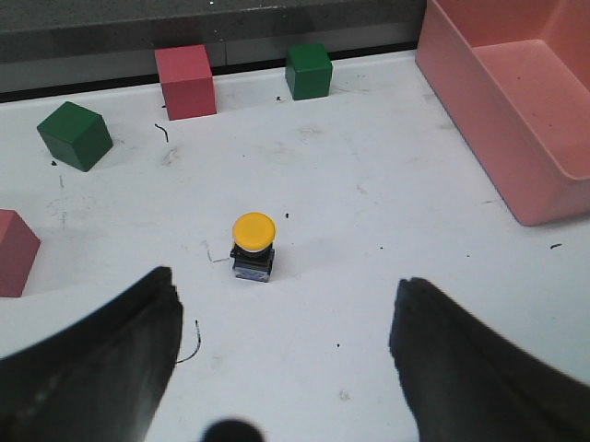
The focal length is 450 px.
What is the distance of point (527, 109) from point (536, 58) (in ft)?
0.38

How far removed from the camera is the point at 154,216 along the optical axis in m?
0.48

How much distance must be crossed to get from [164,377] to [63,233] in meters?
0.42

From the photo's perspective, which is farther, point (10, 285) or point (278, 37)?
point (278, 37)

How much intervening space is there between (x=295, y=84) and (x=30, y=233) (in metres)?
0.34

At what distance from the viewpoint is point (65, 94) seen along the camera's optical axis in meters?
0.58

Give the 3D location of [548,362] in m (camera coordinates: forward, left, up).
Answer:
(0.423, -0.235, -0.150)

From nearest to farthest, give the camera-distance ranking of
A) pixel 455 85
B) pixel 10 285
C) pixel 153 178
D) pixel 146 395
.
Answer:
1. pixel 146 395
2. pixel 10 285
3. pixel 153 178
4. pixel 455 85

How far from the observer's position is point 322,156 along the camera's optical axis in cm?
54.8

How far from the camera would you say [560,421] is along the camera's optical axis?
6.2 centimetres

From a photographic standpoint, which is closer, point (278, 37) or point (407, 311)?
point (407, 311)

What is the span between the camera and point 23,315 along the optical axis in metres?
0.42

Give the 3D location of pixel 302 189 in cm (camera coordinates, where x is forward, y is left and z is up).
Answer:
(51.9, -0.8, 1.3)

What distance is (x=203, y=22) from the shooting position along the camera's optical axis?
1.773ft

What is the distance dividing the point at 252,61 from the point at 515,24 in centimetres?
38.6

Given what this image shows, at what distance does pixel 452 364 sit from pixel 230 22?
0.54 meters

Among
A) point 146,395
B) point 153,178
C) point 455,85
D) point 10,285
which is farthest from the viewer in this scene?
point 455,85

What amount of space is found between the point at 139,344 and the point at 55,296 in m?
0.39

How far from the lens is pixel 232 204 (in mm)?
500

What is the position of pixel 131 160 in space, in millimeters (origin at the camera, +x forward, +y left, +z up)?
(525, 190, 46)

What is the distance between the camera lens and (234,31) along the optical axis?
56.3cm

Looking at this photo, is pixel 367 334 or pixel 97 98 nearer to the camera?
pixel 367 334

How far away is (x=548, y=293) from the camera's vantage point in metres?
0.46
